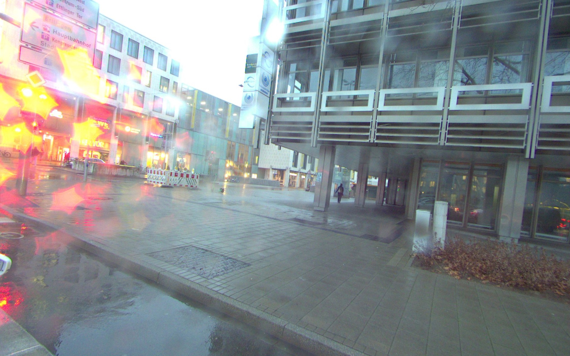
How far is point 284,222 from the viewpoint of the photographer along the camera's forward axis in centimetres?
971

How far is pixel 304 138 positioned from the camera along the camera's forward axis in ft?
43.0

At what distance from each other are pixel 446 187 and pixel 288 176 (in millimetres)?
61547

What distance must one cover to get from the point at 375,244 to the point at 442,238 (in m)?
1.60

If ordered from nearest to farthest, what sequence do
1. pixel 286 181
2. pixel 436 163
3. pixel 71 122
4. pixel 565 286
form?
pixel 565 286 → pixel 436 163 → pixel 71 122 → pixel 286 181

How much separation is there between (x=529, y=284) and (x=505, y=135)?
708 centimetres

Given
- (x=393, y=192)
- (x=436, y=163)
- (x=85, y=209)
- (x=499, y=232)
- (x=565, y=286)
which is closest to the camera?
(x=565, y=286)

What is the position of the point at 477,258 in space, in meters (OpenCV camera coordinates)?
(4.15, 1.52, 6.36)

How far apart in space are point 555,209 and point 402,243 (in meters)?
26.3

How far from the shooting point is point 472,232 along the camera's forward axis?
12071 mm

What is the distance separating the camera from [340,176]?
42978 millimetres

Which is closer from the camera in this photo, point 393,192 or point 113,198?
point 113,198

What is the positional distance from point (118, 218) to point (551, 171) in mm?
16456

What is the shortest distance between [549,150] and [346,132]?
271 inches

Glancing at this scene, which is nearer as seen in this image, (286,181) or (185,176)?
(185,176)

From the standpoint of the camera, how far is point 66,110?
4194 cm

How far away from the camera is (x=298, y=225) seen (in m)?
9.39

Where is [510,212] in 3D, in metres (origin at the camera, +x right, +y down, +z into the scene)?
(8.18, 0.94, 10.69)

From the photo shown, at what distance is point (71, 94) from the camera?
3948 cm

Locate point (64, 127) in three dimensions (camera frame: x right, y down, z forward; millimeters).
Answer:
(-31696, -8119, 41888)

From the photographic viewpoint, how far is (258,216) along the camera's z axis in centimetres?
1020

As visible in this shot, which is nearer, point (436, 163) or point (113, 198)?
point (113, 198)

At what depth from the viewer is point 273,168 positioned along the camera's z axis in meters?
77.1
